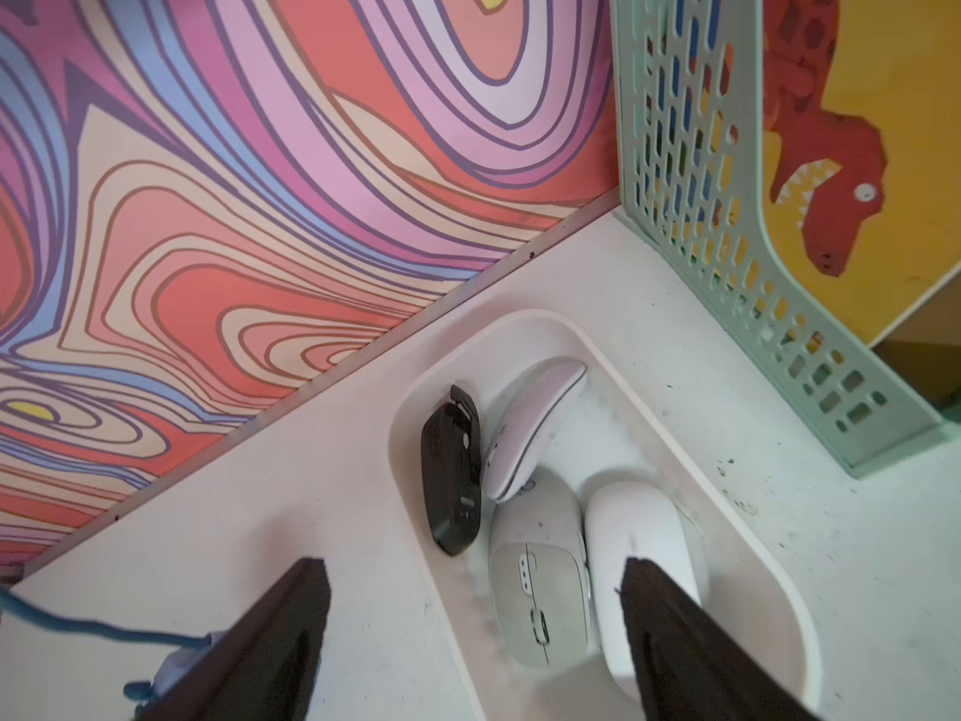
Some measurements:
> how far is the white mouse located at (539, 579) in front of gripper along the direction its pointing
Say it as you would aloud.
Ten centimetres
> In which direction and by how much should the end effector translate sideways to align with the white mouse located at (539, 579)? Say it as you would aloud.
Right four centimetres
